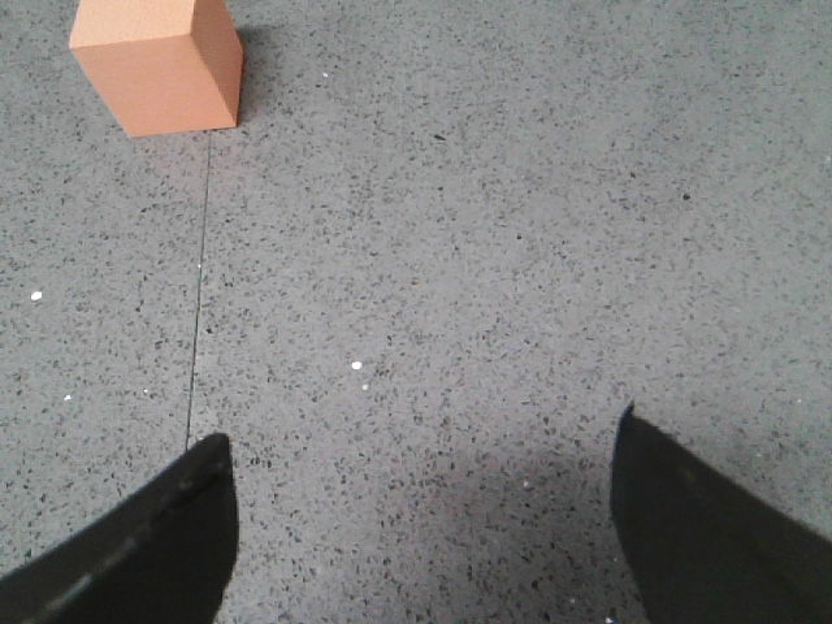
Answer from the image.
Prompt: What's the distance from my viewpoint to the orange block?
(A) 484 millimeters
(B) 311 millimeters
Response: B

Prompt: how far sideways is the orange block from the tool tip
(A) 125 millimeters right
(B) 125 millimeters left
Response: B

Prompt: What vertical jog, in the gripper's frame, puts the fingertips in line with the orange block?
(A) 69 millimeters down
(B) 69 millimeters up
Response: B

